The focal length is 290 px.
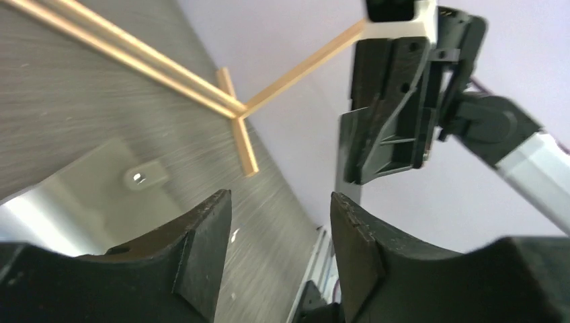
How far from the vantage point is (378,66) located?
222mm

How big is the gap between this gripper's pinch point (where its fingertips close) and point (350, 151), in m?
0.06

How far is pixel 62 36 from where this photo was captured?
1.130ft

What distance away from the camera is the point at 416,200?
2.188ft

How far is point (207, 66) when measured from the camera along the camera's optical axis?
2.089 feet

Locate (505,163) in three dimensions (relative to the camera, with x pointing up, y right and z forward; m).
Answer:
(0.000, 0.223, 0.290)

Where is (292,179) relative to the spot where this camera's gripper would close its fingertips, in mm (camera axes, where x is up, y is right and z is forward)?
(-21, 20, 567)

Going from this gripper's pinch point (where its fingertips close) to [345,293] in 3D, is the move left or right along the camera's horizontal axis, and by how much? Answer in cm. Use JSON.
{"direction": "right", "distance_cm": 2.6}

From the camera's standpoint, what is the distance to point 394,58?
22.0 cm

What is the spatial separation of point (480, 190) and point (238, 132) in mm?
531

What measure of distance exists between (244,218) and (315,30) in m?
0.43

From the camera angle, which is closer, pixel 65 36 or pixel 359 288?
pixel 359 288

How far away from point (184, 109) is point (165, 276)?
0.46 m

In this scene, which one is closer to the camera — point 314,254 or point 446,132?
point 446,132

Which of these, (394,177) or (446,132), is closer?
(446,132)

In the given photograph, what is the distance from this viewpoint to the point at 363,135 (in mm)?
194

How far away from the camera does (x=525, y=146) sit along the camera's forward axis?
28.0 cm

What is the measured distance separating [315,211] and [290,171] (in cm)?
12.1

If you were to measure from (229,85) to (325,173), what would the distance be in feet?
0.99

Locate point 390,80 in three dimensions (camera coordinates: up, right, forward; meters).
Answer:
(0.062, 0.079, 0.215)

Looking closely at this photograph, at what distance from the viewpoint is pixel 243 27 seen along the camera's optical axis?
2.203 feet

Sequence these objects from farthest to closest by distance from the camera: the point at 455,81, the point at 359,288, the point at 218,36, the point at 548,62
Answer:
the point at 218,36
the point at 548,62
the point at 455,81
the point at 359,288

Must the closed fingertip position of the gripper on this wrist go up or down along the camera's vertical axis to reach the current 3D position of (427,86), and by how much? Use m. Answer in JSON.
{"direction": "up", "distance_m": 0.081}

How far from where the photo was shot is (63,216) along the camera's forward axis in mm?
243

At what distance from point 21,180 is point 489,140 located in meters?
0.42

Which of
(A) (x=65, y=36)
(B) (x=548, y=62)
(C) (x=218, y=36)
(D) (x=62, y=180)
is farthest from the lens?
(C) (x=218, y=36)

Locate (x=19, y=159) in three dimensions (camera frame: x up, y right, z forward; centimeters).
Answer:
(0.3, -22.6, 24.5)
